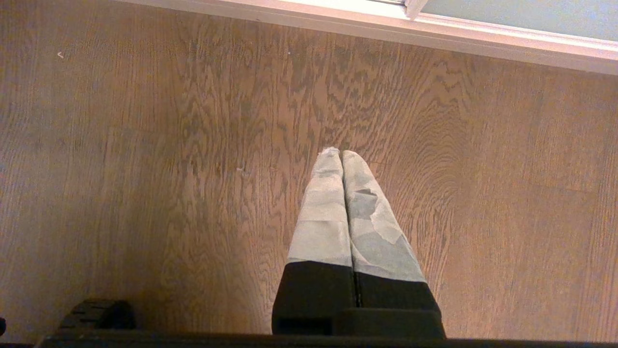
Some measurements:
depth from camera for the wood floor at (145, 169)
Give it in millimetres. 588
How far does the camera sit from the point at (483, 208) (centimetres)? 61.2
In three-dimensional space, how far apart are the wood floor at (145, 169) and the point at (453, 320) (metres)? 0.676
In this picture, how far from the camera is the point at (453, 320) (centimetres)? 62.0
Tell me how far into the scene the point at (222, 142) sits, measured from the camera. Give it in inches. 23.2
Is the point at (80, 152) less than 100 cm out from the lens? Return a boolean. True
